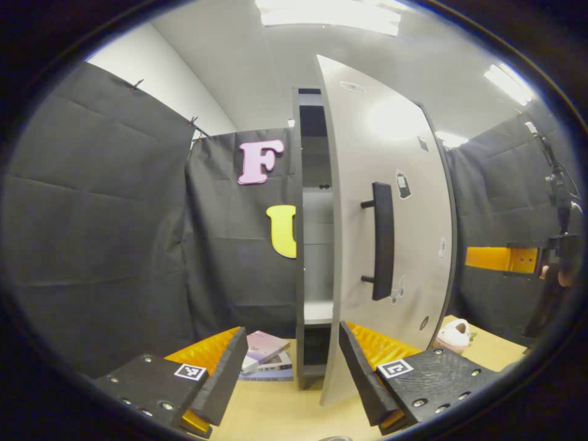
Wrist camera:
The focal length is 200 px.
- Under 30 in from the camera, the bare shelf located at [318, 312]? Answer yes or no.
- yes
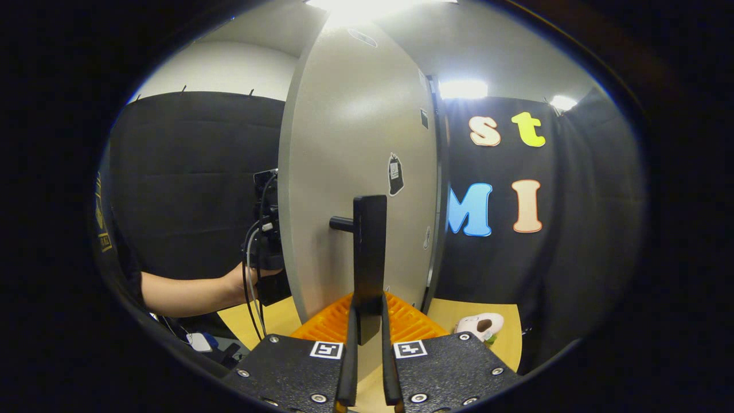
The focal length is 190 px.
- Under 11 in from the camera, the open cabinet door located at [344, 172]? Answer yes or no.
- yes
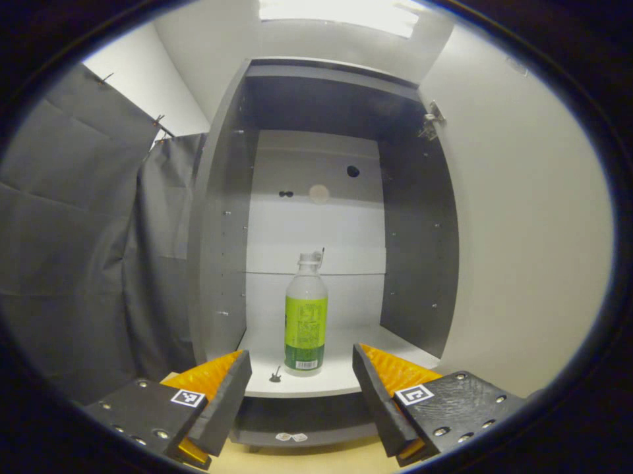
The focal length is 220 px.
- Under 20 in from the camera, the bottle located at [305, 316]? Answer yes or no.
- yes
